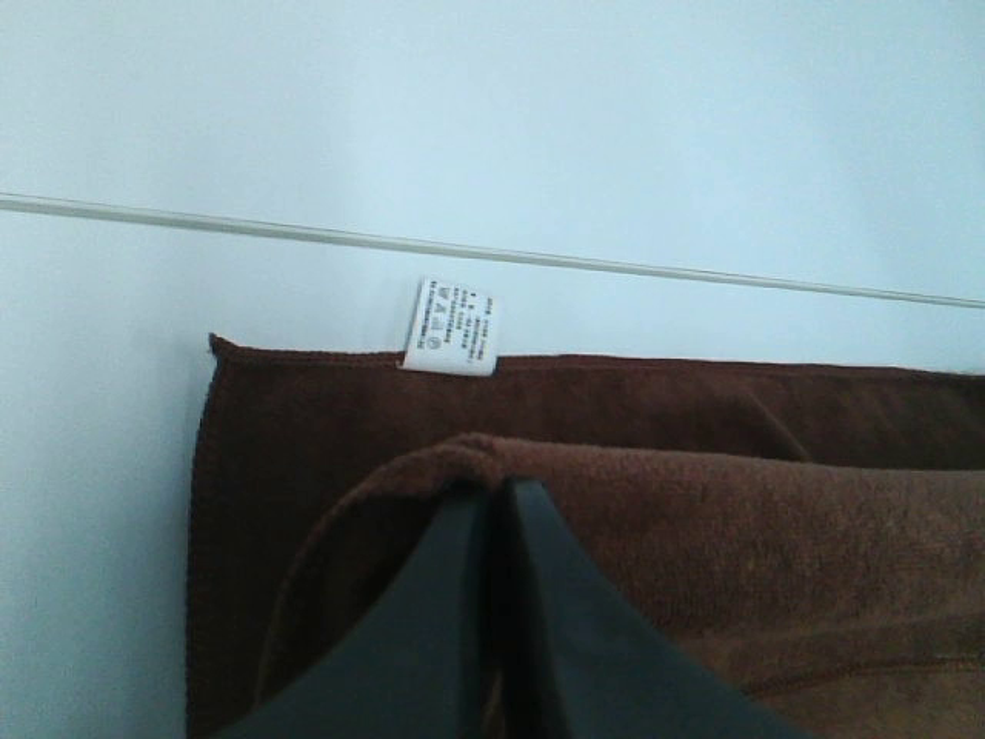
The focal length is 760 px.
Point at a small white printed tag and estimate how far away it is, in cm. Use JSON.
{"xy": [450, 327], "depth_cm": 23.2}
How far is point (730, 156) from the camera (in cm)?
31.8
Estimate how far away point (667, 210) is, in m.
0.291
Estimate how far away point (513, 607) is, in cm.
9.6
